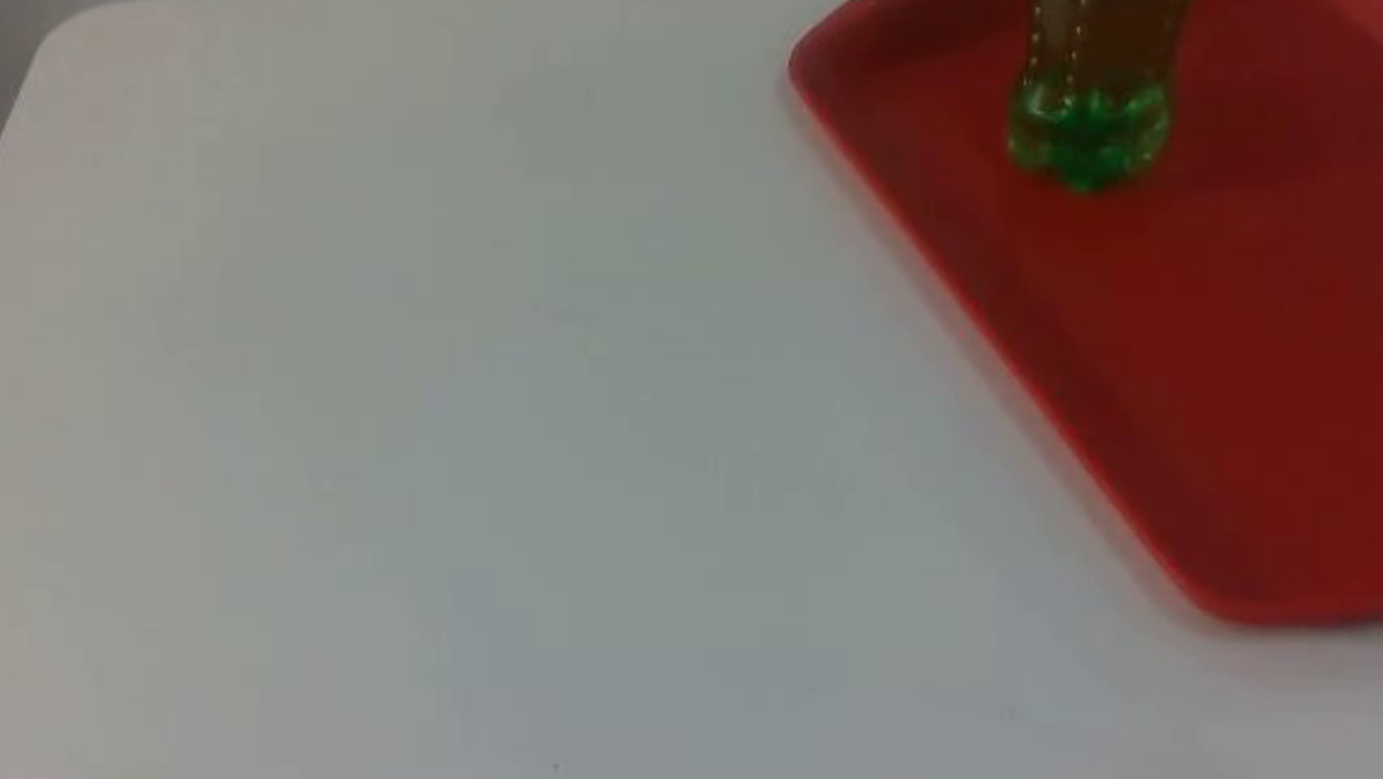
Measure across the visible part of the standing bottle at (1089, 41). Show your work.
Real span ~ 5.3 cm
Edges: (1033, 33), (1174, 55)
Apparent span = sqrt((1174 - 1033)**2 + (55 - 33)**2) = 143 px
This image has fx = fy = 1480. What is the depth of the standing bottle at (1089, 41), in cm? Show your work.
Distance from the camera = focal length * real span / apparent span = 1480 * 5.3 / 143 = 54.9 cm
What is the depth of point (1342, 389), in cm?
51.9
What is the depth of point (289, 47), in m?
0.715
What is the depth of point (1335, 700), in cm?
44.3
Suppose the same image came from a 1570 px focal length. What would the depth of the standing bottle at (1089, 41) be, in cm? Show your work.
Distance from the camera = focal length * real span / apparent span = 1570 * 5.3 / 143 = 58.2 cm
